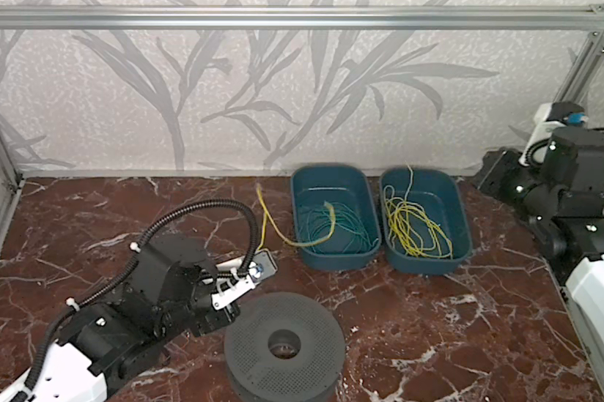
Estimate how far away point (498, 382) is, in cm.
93.1
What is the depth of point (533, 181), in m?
0.665
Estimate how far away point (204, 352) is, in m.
0.960
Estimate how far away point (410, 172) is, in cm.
116.1
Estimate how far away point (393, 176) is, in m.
1.141
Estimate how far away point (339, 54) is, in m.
1.056
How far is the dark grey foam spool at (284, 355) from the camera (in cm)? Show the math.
True span ≈ 18.9 cm
Endpoints: (226, 355), (341, 355)
Apparent span = 341 − 226 = 115 px
Focal length ≈ 540 px
Distance from the camera = focal length × true span ÷ apparent span = 540 × 18.9 ÷ 115 = 88.7 cm
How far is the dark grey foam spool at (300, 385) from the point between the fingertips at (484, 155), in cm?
45.0
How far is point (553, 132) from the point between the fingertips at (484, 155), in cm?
20.0
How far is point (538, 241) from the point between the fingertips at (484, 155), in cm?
24.2
